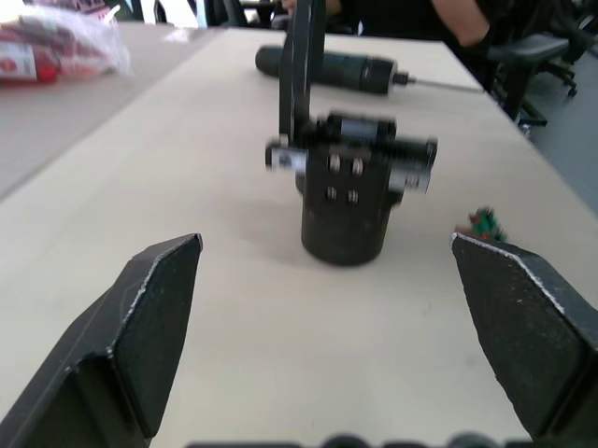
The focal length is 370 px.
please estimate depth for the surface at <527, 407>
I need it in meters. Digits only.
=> 0.07
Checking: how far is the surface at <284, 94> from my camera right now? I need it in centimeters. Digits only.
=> 16
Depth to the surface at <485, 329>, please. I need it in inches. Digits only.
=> 3
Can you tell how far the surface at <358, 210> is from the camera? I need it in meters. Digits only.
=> 0.17
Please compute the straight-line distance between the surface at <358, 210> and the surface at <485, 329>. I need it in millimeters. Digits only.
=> 91
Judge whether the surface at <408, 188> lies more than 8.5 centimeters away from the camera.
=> yes
